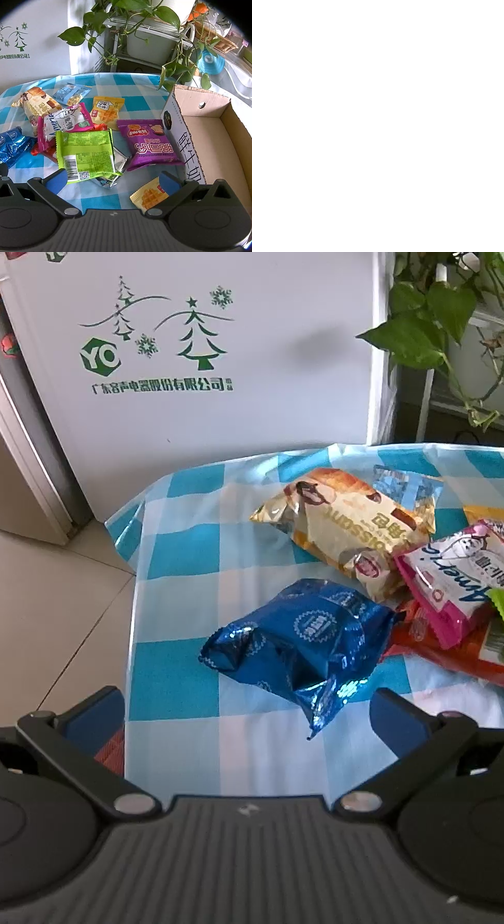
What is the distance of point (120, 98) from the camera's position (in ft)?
1.03

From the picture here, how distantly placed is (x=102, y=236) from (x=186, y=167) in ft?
0.64

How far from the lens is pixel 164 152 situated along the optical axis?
0.21m

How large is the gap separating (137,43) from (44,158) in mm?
552

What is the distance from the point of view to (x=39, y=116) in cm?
21.1

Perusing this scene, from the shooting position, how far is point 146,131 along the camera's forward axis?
9.36 inches

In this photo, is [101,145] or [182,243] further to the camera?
[101,145]

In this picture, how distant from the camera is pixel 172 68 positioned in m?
0.34

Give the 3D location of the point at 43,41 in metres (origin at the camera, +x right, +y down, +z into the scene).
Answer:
(-0.214, -0.233, 0.293)

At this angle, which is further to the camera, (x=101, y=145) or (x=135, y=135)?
(x=135, y=135)

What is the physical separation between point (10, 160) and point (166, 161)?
9.17 inches

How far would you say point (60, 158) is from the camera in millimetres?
159

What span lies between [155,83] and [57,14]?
0.33 meters

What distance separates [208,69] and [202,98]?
0.19 meters

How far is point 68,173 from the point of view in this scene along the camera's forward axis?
0.15m

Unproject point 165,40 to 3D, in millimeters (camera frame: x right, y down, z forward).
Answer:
(162, -341, 490)

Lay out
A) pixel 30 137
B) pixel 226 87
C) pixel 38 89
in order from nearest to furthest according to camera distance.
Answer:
pixel 30 137, pixel 38 89, pixel 226 87

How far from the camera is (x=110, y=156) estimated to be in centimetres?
18.3

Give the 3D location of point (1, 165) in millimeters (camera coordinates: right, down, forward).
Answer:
(-142, 44, 115)

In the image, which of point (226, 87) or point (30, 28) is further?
point (226, 87)

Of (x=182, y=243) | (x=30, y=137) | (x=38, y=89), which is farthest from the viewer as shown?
(x=38, y=89)

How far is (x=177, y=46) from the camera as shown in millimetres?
287

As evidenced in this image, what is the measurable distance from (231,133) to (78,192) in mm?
365
